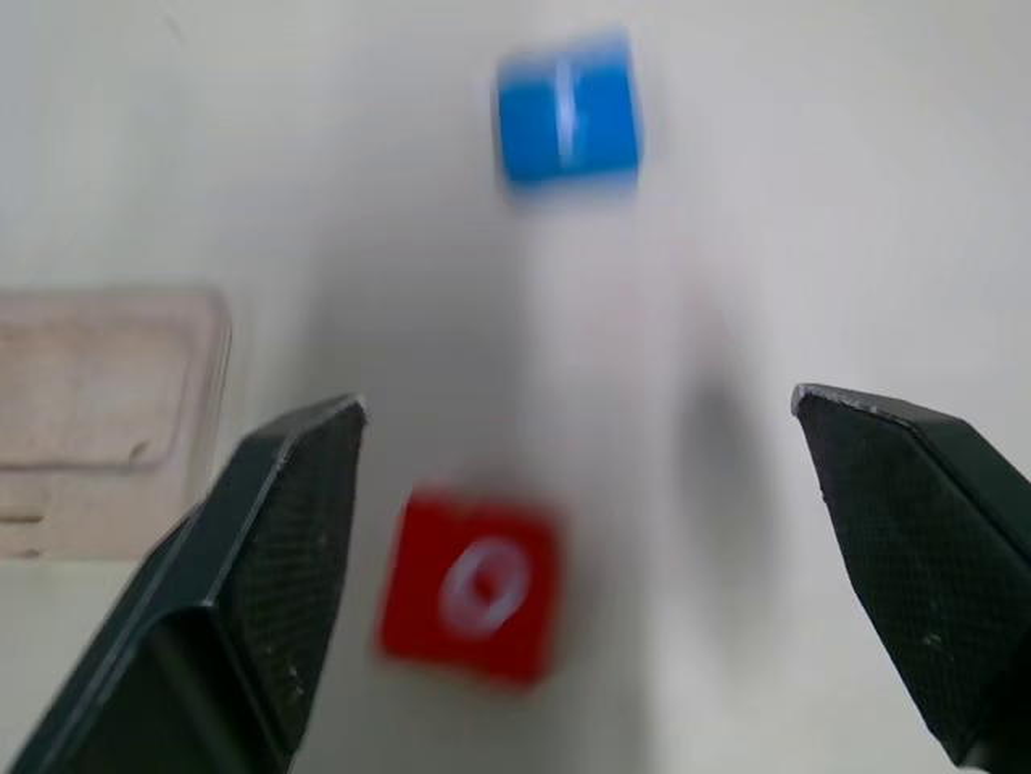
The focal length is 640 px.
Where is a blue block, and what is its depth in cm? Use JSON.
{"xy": [567, 105], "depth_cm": 14.5}
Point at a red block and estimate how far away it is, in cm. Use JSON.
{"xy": [477, 563], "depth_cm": 11.8}
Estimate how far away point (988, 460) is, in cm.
6.9
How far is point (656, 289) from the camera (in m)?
0.138
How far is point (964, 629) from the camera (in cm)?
6.6
